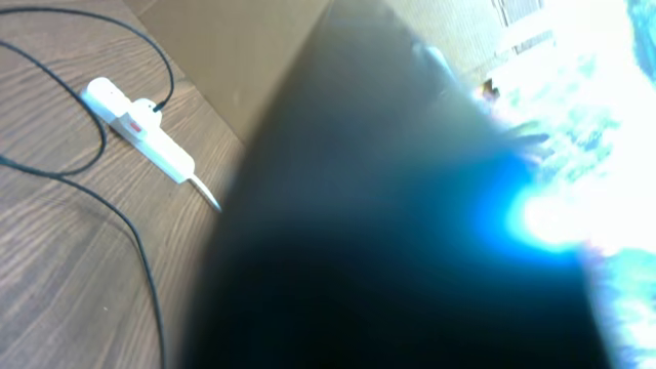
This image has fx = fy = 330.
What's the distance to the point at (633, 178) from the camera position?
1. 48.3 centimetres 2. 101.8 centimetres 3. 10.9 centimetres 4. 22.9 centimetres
2
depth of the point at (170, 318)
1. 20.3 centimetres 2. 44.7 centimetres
2
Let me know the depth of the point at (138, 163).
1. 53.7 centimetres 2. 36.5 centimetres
1
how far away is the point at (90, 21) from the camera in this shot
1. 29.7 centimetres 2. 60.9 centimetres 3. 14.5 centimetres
2
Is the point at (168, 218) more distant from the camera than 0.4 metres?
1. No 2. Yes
2
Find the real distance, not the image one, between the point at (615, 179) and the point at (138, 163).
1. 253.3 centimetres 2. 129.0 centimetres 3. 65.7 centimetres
2
